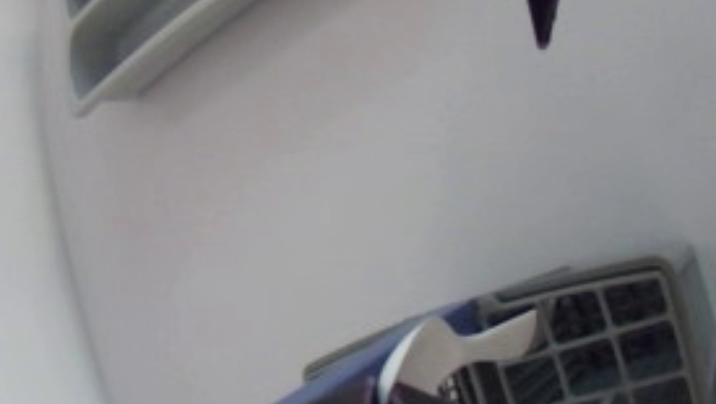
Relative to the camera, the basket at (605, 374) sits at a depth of 0.160 m.
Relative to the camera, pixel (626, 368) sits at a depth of 0.157 m.
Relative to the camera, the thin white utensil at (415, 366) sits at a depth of 0.118 m.
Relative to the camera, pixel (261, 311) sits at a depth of 0.414 m.
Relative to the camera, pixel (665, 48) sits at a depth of 0.253 m.
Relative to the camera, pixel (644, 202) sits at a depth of 0.262 m.
